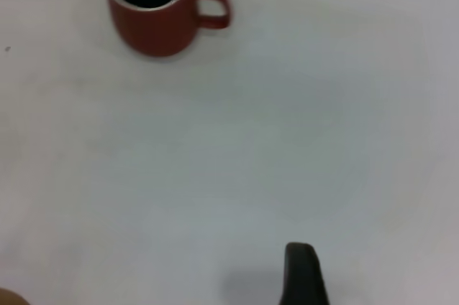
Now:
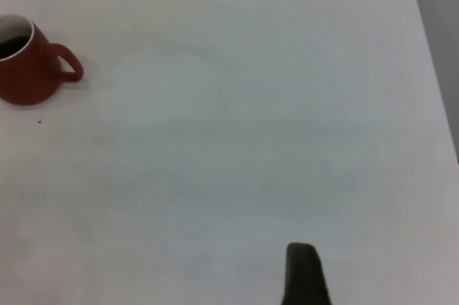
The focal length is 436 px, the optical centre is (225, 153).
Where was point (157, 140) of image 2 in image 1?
[153, 93]
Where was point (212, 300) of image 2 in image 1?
[192, 291]
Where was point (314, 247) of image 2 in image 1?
[312, 248]
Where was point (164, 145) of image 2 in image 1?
[161, 101]
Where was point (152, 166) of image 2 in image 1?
[144, 126]
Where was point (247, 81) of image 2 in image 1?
[269, 34]
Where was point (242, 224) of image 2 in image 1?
[237, 211]
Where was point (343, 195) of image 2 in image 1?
[353, 194]
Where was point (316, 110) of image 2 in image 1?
[343, 85]
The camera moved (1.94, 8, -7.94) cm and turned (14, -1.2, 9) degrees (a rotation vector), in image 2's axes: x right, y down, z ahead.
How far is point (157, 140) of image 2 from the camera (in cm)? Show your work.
In image 1: (153, 93)
Lens distortion: small
Corrected for the turn = (153, 93) rotated by (-14, 1.2, -9) degrees = (162, 211)
Shift in y = 211 - 140 = 71 px
Pixels from centre = 211 - 153 = 58 px
Depth = (focal length × move down - pixels from centre × move ahead) / shift = (436 × 8 - 58 × (-7.94)) / 71 = (3488 - (-460.52)) / 71 = 3948.52 / 71 = 55.6 cm
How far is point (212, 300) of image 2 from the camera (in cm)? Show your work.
In image 1: (192, 291)
Lens distortion: small
Corrected for the turn = (192, 291) rotated by (-14, 1.2, -9) degrees = (231, 424)
Shift in y = 424 - 300 = 124 px
Pixels from centre = 424 - 153 = 271 px
Depth = (focal length × move down - pixels from centre × move ahead) / shift = (436 × 8 - 271 × (-7.94)) / 124 = (3488 - (-2151.74)) / 124 = 5639.74 / 124 = 45.5 cm
